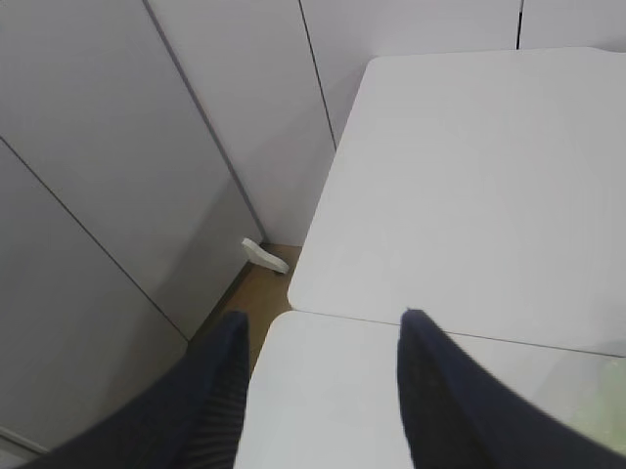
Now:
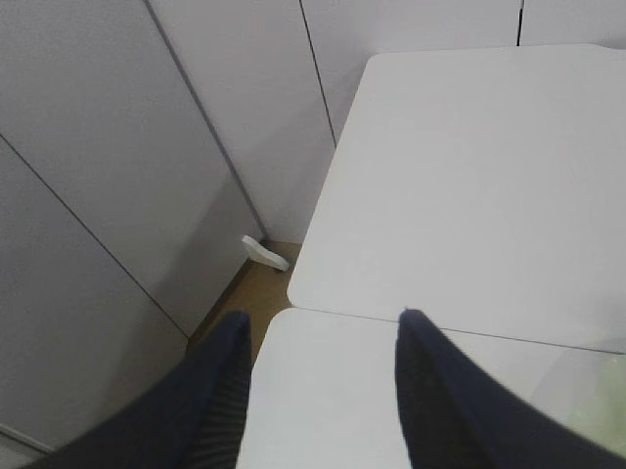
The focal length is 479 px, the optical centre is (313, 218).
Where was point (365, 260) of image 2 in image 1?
[365, 262]
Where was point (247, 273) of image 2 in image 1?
[247, 275]
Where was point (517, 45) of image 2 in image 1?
[517, 48]
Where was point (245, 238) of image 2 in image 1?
[245, 241]
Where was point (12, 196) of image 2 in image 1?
[12, 198]
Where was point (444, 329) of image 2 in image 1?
[446, 331]
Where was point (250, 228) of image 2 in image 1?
[250, 230]
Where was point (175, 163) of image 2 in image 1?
[175, 166]
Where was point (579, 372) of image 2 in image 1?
[580, 375]
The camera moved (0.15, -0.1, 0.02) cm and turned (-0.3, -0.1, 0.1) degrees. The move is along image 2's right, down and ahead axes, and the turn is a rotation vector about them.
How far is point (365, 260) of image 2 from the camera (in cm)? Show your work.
In image 1: (365, 262)
Lens distortion: small
With the camera's turn undone = (365, 262) rotated by (0.3, 0.1, -0.1) degrees = (366, 259)
Disparity in x = 366 - 365 = 1 px, too small to triangulate
Depth by eye ≈ 65.0 cm
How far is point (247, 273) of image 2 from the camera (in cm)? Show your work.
In image 1: (247, 275)
Lens distortion: small
With the camera's turn undone = (247, 275) rotated by (0.3, 0.1, -0.1) degrees = (248, 273)
Disparity in x = 248 - 247 = 1 px, too small to triangulate
Depth by eye ≈ 159.1 cm
